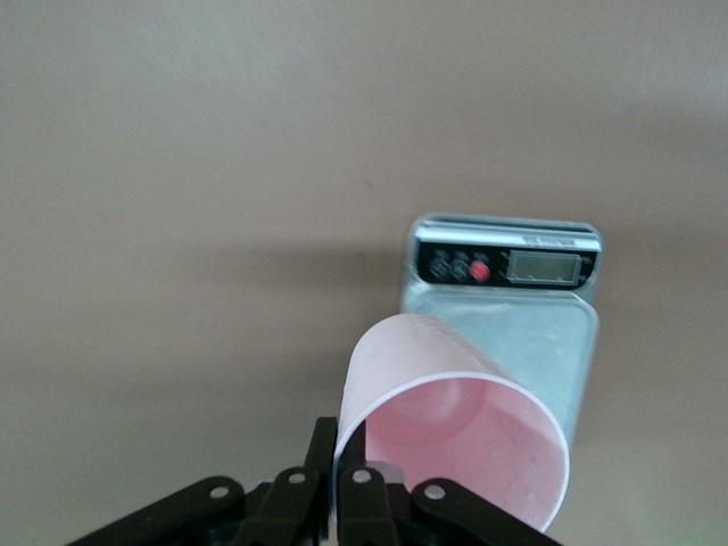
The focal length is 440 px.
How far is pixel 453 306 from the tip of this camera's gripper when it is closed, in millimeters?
174

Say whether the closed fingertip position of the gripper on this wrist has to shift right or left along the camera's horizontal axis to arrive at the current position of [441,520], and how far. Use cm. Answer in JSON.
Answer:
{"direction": "right", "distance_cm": 2.7}

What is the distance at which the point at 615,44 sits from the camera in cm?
30.3

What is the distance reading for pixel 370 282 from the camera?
33.2cm

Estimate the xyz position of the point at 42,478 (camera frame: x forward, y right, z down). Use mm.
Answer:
(342, -254, 157)

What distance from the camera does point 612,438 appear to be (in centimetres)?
40.4

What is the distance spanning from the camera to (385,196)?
0.31m

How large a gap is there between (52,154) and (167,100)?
8.1 cm

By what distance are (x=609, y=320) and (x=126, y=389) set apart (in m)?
0.39

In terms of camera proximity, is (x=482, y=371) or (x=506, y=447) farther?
(x=506, y=447)

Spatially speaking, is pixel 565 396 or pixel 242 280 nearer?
pixel 242 280

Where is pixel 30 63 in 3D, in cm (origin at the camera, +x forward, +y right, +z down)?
(26.3, -20.2, -12.9)

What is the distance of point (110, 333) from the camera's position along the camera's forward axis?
31.7 centimetres

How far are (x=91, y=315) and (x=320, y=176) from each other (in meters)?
0.19

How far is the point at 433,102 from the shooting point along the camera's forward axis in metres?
0.30

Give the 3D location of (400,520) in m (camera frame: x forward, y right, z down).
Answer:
(0.108, 0.008, 0.060)

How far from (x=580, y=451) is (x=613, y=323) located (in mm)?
127

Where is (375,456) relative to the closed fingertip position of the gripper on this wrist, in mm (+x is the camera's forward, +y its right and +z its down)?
(41, 14, 21)

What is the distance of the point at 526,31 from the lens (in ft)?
0.96

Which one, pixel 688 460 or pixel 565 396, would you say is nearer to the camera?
pixel 565 396

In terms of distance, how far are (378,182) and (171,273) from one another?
15.9 cm

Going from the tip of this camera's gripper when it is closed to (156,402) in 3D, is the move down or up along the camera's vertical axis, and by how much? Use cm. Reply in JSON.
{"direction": "down", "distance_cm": 3.3}

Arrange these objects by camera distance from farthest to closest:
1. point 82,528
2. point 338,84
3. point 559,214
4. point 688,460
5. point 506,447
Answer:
point 688,460, point 82,528, point 559,214, point 338,84, point 506,447

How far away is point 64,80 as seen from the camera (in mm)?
267

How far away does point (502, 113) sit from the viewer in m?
0.31

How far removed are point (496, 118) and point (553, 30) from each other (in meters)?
0.07

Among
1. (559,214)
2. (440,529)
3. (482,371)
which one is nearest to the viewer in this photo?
(440,529)
